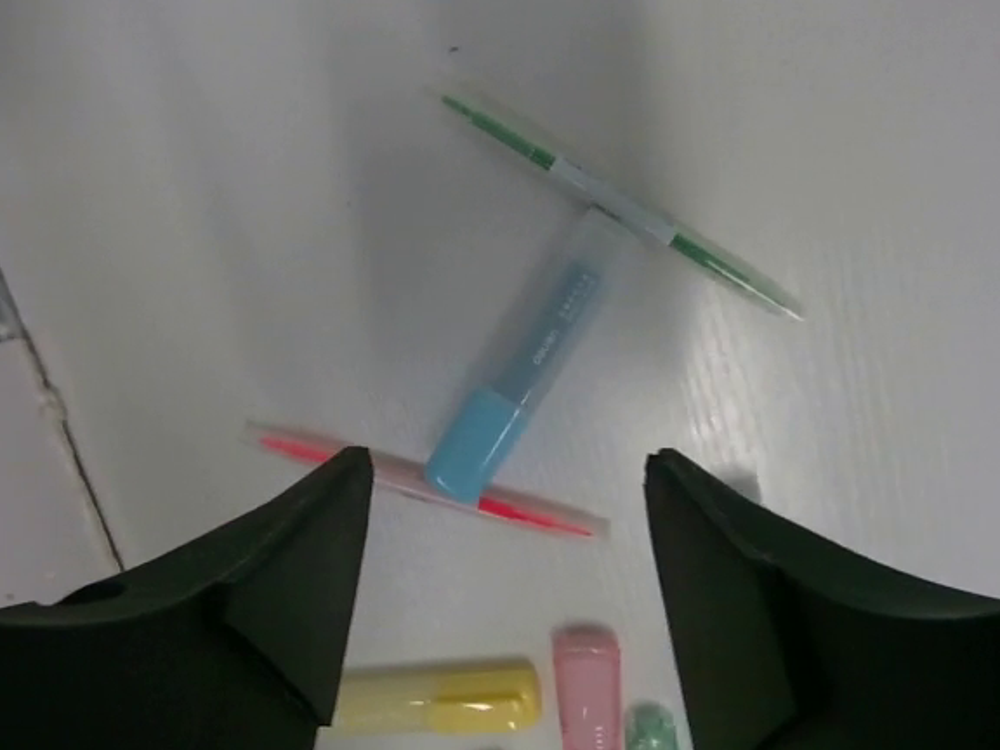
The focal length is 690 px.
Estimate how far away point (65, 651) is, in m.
0.047
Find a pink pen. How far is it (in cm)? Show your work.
Location: (585, 650)
Endpoints: (558, 697), (620, 697)
Span in pixels = 620 − 558 = 62 px
True span ≈ 2.5 cm
Distance = focal length × true span ÷ span in pixels = 690 × 2.5 ÷ 62 = 27.8 cm
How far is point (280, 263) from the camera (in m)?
0.259
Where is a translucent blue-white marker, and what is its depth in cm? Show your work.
Location: (485, 429)
Endpoints: (446, 491), (618, 222)
Span in pixels = √((618 − 446)² + (491 − 222)²) = 319 px
True span ≈ 11.6 cm
Distance = focal length × true span ÷ span in pixels = 690 × 11.6 ÷ 319 = 25.1 cm
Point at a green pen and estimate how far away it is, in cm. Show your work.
Location: (658, 228)
Endpoints: (443, 103), (799, 309)
Span in pixels = √((799 − 443)² + (309 − 103)²) = 411 px
True span ≈ 14.3 cm
Distance = focal length × true span ÷ span in pixels = 690 × 14.3 ÷ 411 = 24.0 cm
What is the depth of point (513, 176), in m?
0.240
